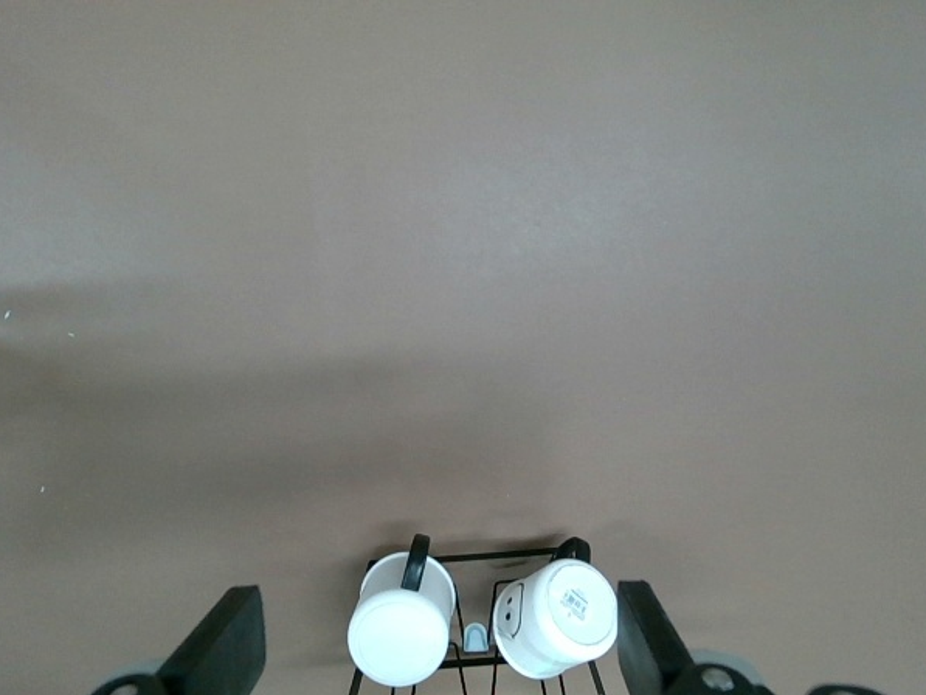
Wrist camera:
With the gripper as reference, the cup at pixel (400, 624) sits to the left.
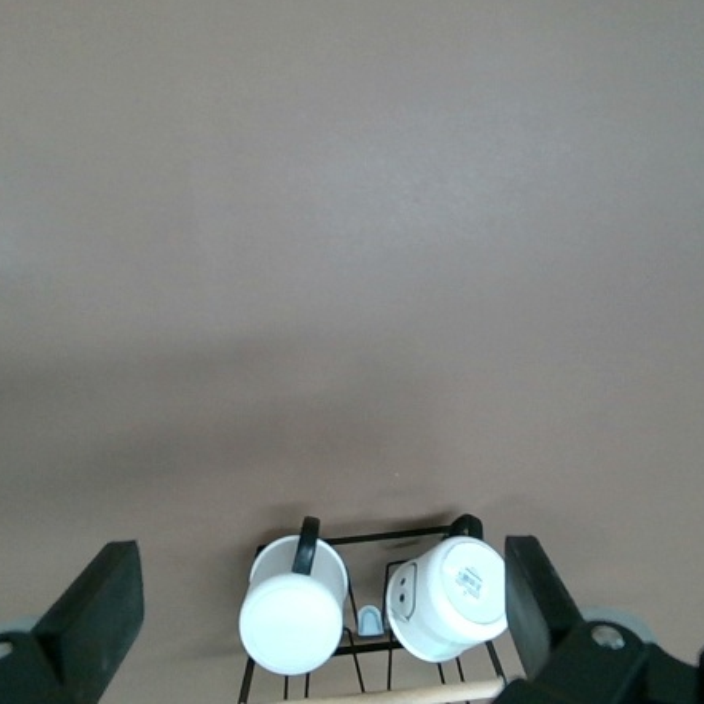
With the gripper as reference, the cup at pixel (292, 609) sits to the left.
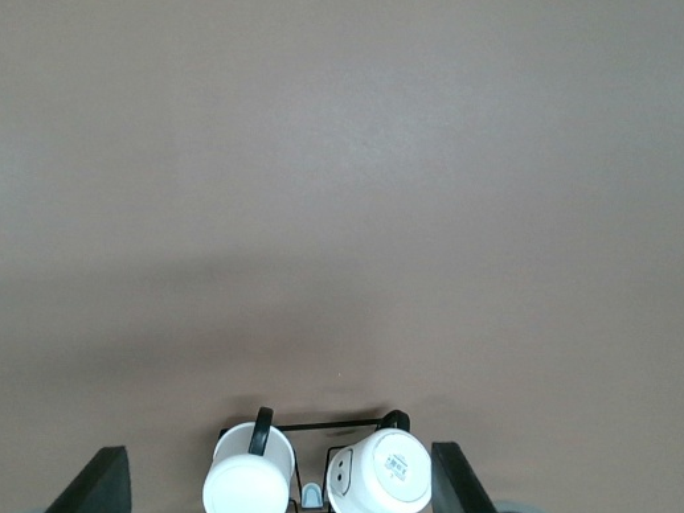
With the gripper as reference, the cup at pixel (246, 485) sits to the left.
